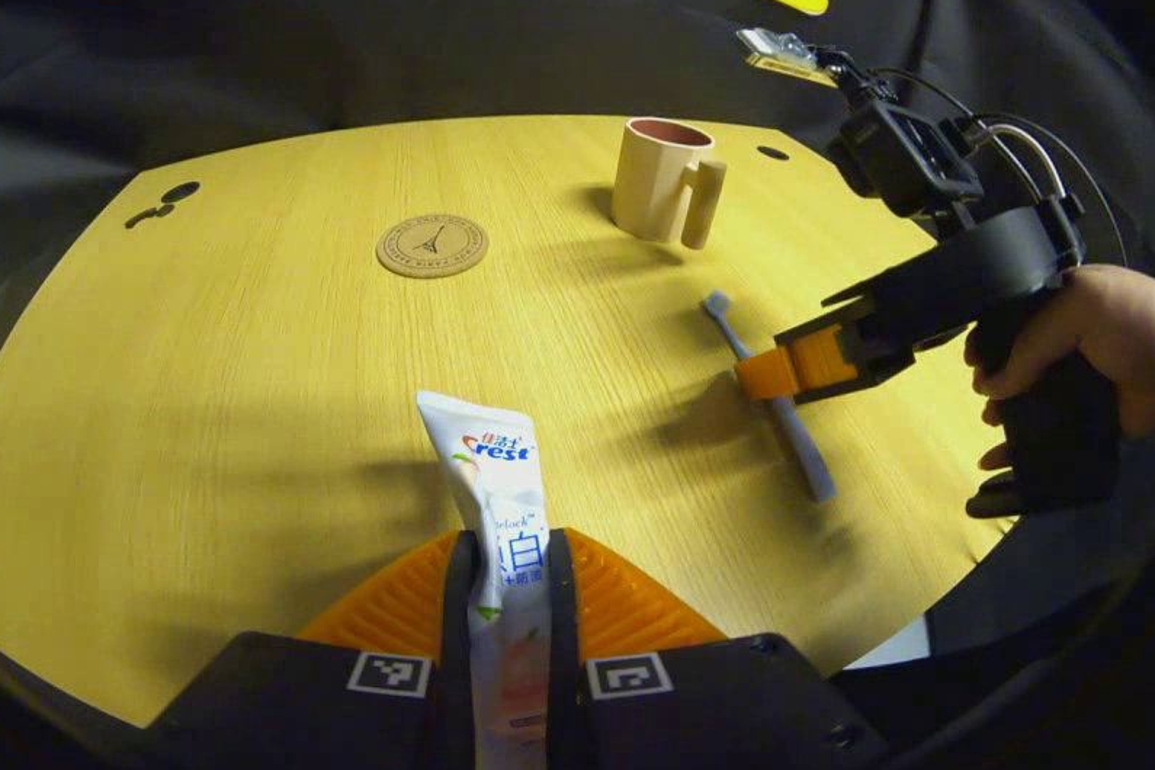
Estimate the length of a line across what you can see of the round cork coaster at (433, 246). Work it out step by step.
Physical size ≈ 9.0 cm
Edge pixels: (377, 246), (487, 246)
Size in pixels = 487 - 377 = 110 px
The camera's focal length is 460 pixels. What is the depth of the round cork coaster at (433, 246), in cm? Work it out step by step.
Depth = focal length × physical size / size in pixels = 460 × 9.0 / 110 = 37.6 cm
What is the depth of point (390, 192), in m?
0.425
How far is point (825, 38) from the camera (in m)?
0.480
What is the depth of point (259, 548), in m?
0.183
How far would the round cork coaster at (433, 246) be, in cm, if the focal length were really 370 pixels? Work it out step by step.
Depth = focal length × physical size / size in pixels = 370 × 9.0 / 110 = 30.3 cm
